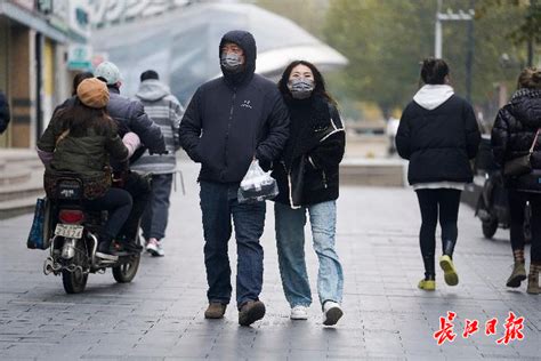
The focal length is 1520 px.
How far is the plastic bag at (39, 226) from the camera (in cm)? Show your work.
Endpoints: (45, 196), (37, 249)
True size ≈ 38.6 cm
Size in pixels = √((45 − 37)² + (249 − 196)²) = 54 px
Depth = focal length × true size ÷ size in pixels = 1520 × 38.6 ÷ 54 = 1086.5 cm
